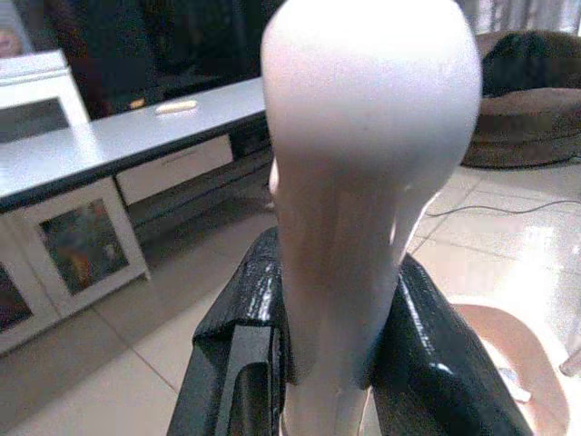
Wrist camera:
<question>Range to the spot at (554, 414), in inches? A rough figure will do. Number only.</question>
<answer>18</answer>
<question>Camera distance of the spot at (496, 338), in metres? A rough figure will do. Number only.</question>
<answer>0.56</answer>
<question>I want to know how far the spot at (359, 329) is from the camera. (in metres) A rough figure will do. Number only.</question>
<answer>0.06</answer>
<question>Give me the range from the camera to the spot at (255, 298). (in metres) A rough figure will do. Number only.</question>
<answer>0.06</answer>
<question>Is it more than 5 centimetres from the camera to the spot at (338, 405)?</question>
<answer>Yep</answer>
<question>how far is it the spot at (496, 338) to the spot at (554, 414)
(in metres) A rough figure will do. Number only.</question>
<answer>0.12</answer>
